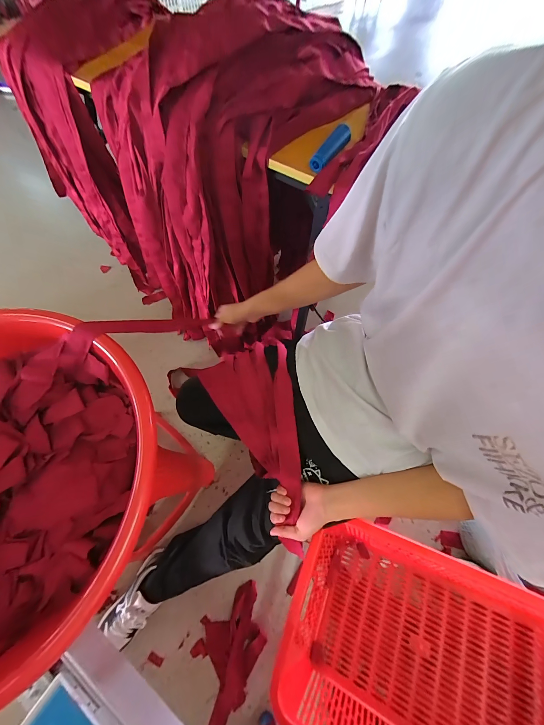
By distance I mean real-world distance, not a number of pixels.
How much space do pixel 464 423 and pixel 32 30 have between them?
4.084ft

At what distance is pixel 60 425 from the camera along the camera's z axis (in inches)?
19.35

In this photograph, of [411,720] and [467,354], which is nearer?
[467,354]

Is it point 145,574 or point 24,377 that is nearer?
point 24,377

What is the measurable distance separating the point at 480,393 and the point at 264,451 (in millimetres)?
404

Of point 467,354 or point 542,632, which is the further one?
point 542,632

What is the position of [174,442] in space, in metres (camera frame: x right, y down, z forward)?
(-0.317, 0.261, 0.891)

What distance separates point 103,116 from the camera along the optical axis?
2.139ft

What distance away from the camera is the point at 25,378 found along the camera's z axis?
45.8cm

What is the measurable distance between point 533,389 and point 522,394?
10 millimetres

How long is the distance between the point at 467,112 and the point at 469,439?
297 millimetres

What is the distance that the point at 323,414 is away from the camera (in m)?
0.506

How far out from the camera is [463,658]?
70.1 cm

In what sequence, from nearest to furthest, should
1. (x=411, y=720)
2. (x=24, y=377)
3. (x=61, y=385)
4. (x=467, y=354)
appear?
1. (x=467, y=354)
2. (x=24, y=377)
3. (x=61, y=385)
4. (x=411, y=720)

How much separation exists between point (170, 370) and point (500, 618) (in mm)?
1244

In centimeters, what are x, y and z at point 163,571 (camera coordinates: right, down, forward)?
(-29.8, 57.4, 75.1)

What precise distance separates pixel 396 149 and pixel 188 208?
1.739ft

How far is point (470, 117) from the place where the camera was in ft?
0.615

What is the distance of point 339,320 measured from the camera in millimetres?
535

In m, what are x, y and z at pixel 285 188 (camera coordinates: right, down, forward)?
(0.030, -0.382, 0.603)

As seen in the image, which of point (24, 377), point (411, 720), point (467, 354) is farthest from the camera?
point (411, 720)

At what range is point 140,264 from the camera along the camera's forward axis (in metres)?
1.180

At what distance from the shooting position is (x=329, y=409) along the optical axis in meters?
0.498
